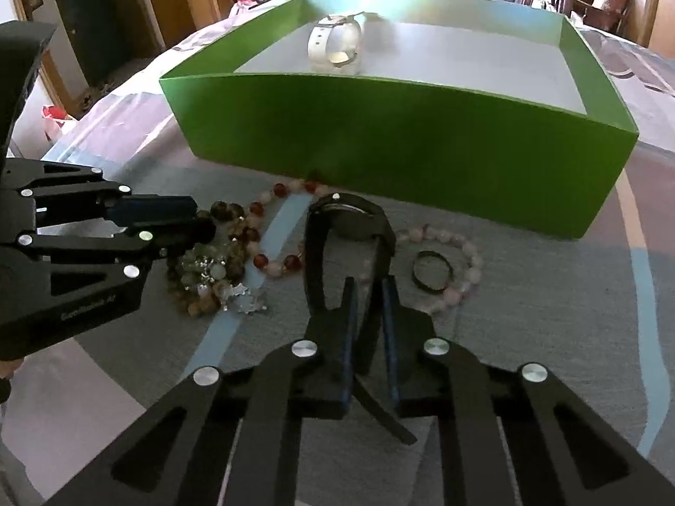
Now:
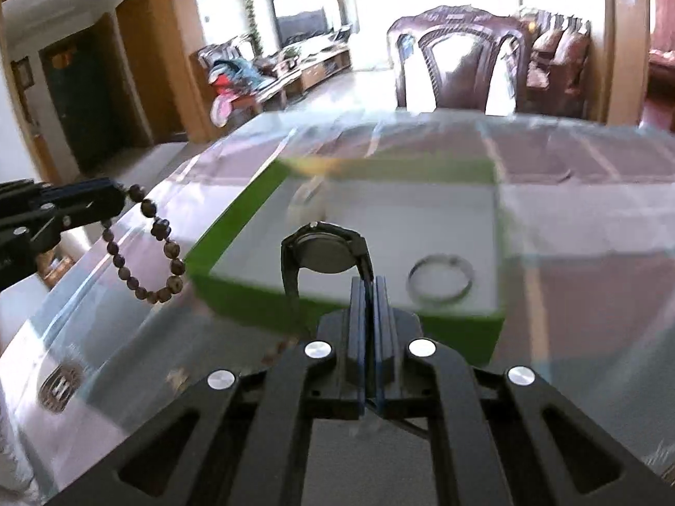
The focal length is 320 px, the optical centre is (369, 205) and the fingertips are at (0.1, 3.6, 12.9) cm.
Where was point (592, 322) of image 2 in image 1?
out of view
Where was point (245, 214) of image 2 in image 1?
[256, 48]
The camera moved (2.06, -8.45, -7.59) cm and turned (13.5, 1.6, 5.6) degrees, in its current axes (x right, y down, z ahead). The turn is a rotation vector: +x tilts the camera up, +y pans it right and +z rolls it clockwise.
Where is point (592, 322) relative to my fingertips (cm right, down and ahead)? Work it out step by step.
Match in image 1: out of view, so can't triangulate
Depth ≈ 22.4 cm
Right of the camera ≈ 20.2 cm
Down from the camera ≈ 10.6 cm
Offset = (right, down, depth) - fingertips = (20.2, 10.6, 22.4) - (0.1, 3.6, 12.9) = (20.1, 7.0, 9.5) cm
Is that point where the fingertips would close? no
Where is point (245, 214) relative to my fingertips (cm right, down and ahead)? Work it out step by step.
Match in image 1: (256, 48)
Lens distortion: too large to triangulate
Depth ≈ 35.2 cm
Right of the camera ≈ -14.4 cm
Down from the camera ≈ 1.0 cm
Offset = (right, down, depth) - fingertips = (-14.4, 1.0, 35.2) - (0.1, 3.6, 12.9) = (-14.5, -2.6, 22.3) cm
Is that point where the fingertips would close? no
